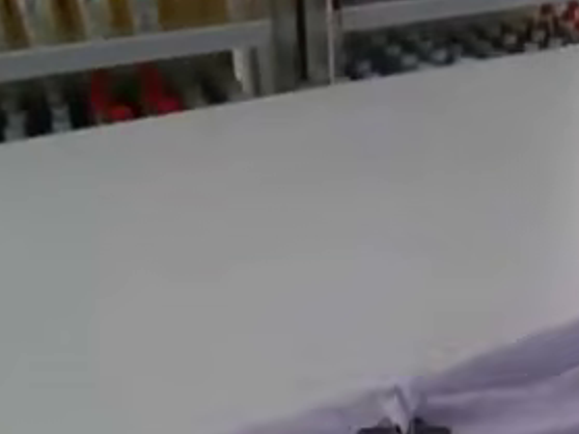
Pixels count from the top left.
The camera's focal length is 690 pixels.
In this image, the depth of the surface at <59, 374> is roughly 333mm.
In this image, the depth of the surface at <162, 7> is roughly 1089mm.
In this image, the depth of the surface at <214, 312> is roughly 366mm.
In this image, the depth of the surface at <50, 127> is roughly 1181mm.
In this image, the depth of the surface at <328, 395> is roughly 308mm.
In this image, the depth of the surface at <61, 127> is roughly 1155mm.
